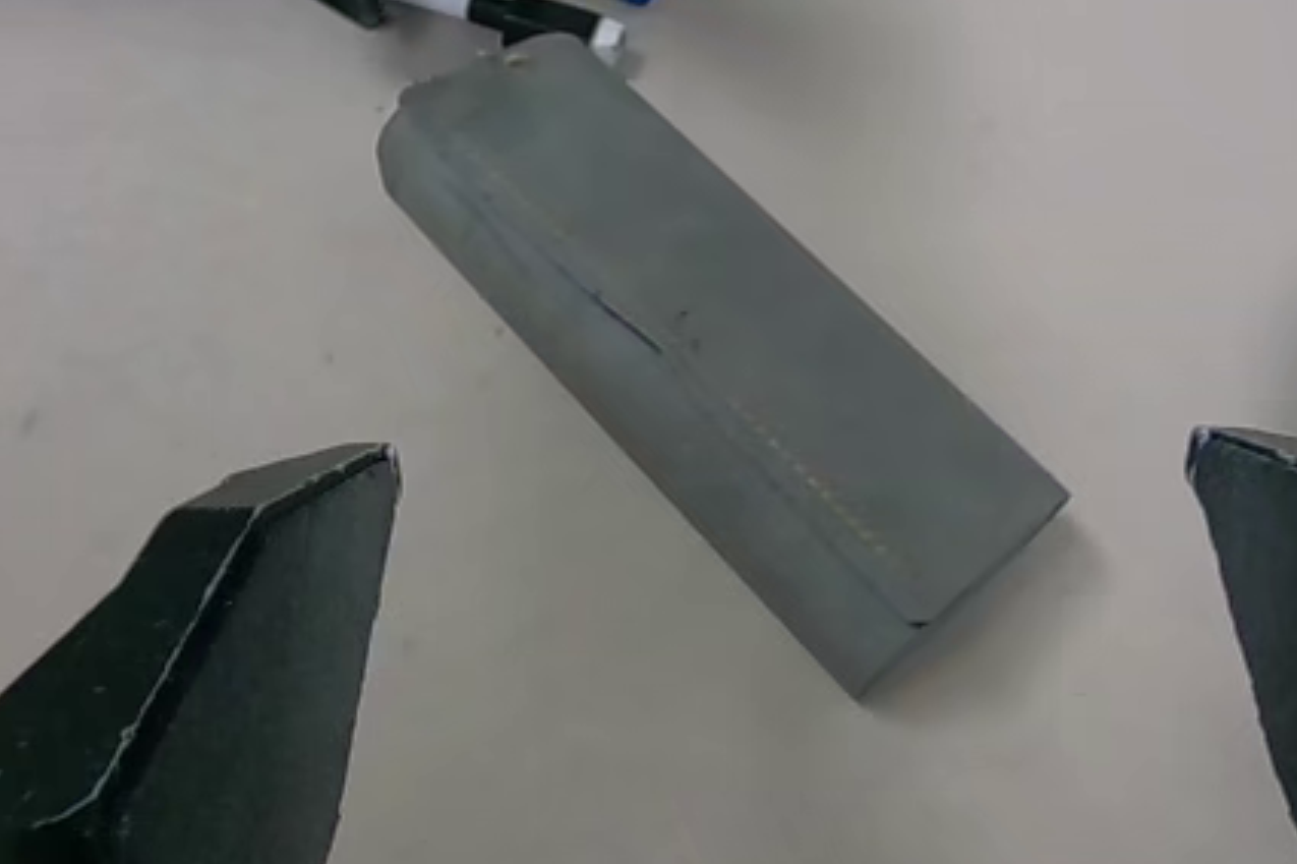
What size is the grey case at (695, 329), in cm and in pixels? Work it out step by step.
True size: about 14.9 cm
Endpoints: (442, 76), (962, 596)
Size in the image = sqrt((962 - 442)^2 + (596 - 76)^2) = 735 px
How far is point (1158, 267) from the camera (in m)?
0.290
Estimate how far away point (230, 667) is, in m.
0.070
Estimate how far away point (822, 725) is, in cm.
21.6
